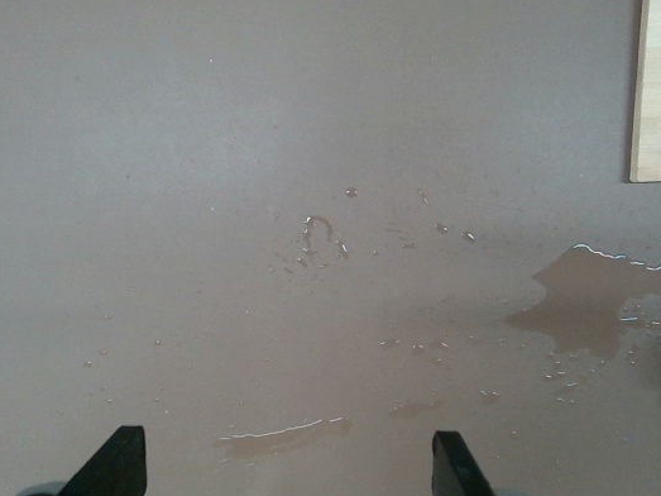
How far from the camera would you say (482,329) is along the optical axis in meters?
0.620

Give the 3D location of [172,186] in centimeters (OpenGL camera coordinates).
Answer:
(-19.7, 7.6, -61.1)

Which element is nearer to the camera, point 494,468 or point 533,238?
point 533,238

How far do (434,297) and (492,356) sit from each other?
0.108 meters

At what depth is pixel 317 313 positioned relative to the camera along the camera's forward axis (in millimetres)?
626

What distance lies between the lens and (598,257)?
601mm

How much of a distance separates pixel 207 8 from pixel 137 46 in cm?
9.6

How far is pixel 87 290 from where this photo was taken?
634 millimetres

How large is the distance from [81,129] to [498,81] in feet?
1.659

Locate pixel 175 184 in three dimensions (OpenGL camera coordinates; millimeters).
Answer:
(-194, 79, -610)

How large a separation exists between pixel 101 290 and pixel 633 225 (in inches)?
26.45

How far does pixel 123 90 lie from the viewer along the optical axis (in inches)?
23.48

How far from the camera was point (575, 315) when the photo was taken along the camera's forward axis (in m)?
0.612

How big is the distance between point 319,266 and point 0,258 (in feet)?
1.382

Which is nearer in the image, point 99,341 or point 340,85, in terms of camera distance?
point 340,85

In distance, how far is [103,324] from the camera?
64.0cm

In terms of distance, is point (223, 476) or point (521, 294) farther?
point (223, 476)

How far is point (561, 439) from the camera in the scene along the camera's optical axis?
63.6cm

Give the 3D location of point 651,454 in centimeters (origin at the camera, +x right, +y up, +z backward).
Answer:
(42.2, -27.2, -63.4)

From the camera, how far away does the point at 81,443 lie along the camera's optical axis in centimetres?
66.6

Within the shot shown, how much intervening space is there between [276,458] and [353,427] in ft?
0.383
